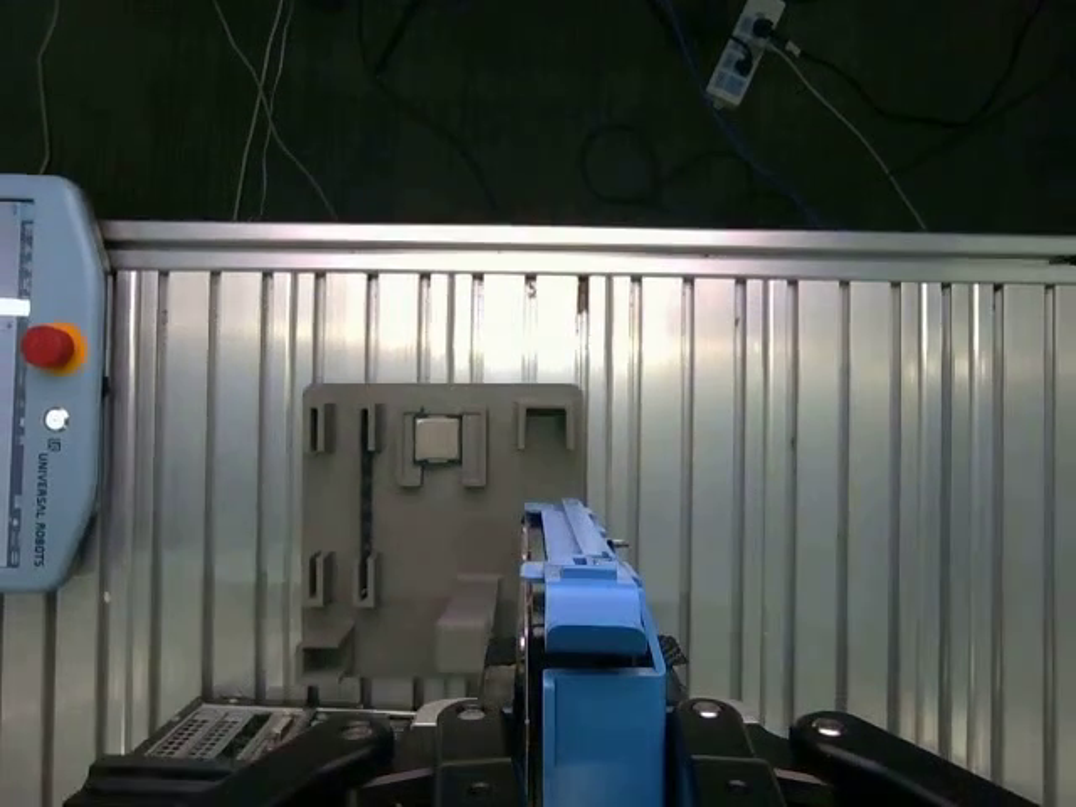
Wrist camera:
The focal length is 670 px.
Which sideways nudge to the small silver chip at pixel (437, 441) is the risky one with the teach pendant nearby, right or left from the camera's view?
left
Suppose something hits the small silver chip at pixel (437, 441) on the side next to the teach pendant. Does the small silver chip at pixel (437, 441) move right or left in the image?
right
